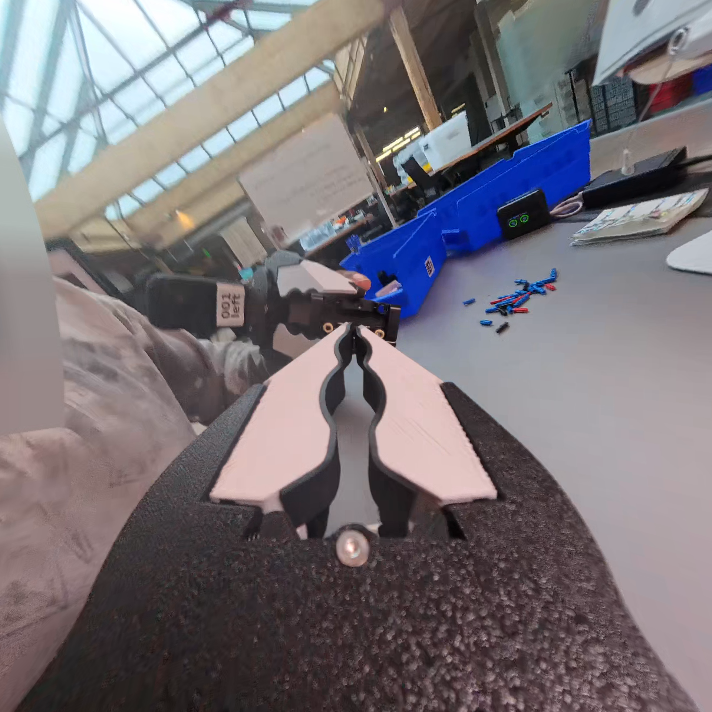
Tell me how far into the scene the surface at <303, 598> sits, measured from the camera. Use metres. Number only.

0.046

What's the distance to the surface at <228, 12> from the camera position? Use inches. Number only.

162.1

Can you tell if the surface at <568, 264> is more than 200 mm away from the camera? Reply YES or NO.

YES.

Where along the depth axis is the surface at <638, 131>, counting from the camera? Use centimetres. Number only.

343.8

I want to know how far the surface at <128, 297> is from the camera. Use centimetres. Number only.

484.1

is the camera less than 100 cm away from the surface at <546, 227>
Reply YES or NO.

YES.

